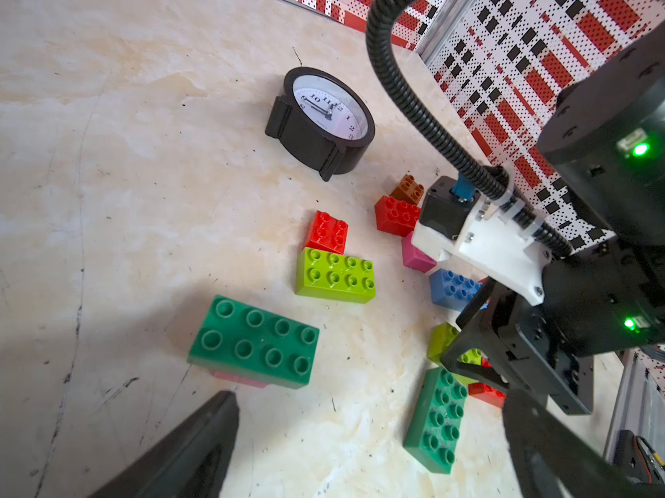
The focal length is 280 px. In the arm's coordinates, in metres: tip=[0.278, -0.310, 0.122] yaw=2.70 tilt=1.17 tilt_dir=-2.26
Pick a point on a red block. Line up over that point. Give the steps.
Red block: at (396, 213)
Where the gripper would land: (274, 432)
Offset right in the image ≈ 0.083 m
Offset up in the image ≈ 0.187 m
Image right, in the arm's axes = (cos(yaw), sin(yaw)) = (cos(2.70), sin(2.70)) = (-0.904, 0.427)
Image up, in the arm's axes = (-sin(yaw), cos(yaw)) = (-0.427, -0.904)
Move = offset right · image right + offset up · image up = 0.083 · (-0.904, 0.427) + 0.187 · (-0.427, -0.904) = (-0.155, -0.134) m
Target = tip + move = (0.278, -0.310) + (-0.155, -0.134) = (0.123, -0.444) m
Length of the move = √((-0.155)² + (-0.134)²) = 0.205 m
Already lined up (within 0.02 m)? 0.205 ≥ 0.02, so no
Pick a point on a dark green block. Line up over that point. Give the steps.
Dark green block: at (249, 343)
Where the gripper would land: (274, 432)
Offset right in the image ≈ -0.033 m
Offset up in the image ≈ 0.034 m
Image right, in the arm's axes = (cos(yaw), sin(yaw)) = (cos(2.70), sin(2.70)) = (-0.904, 0.427)
Image up, in the arm's axes = (-sin(yaw), cos(yaw)) = (-0.427, -0.904)
Move = offset right · image right + offset up · image up = -0.033 · (-0.904, 0.427) + 0.034 · (-0.427, -0.904) = (0.015, -0.045) m
Target = tip + move = (0.278, -0.310) + (0.015, -0.045) = (0.293, -0.355) m
Length of the move = √(0.015² + (-0.045)²) = 0.047 m
Already lined up (within 0.02 m)? 0.047 ≥ 0.02, so no
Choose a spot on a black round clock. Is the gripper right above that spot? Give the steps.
Black round clock: at (324, 132)
Where the gripper would land: (274, 432)
Offset right in the image ≈ -0.012 m, ignoring height (the point only appears right of the landing spot because of the viewpoint)
Offset up in the image ≈ 0.224 m
Image right, in the arm's axes = (cos(yaw), sin(yaw)) = (cos(2.70), sin(2.70)) = (-0.904, 0.427)
Image up, in the arm's axes = (-sin(yaw), cos(yaw)) = (-0.427, -0.904)
Move = offset right · image right + offset up · image up = -0.012 · (-0.904, 0.427) + 0.224 · (-0.427, -0.904) = (-0.085, -0.208) m
Target = tip + move = (0.278, -0.310) + (-0.085, -0.208) = (0.193, -0.518) m
Length of the move = √((-0.085)² + (-0.208)²) = 0.225 m
Lined up (within 0.02 m)? 0.225 ≥ 0.02, so no
